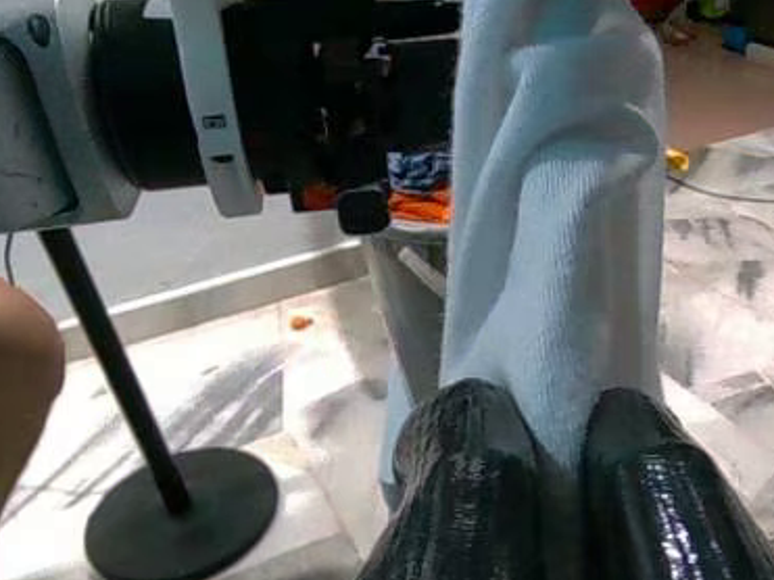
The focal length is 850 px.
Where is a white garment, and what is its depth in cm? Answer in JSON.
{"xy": [560, 82], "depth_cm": 10.3}
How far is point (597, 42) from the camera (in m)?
0.106
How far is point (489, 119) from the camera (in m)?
0.107
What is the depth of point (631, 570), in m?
0.066
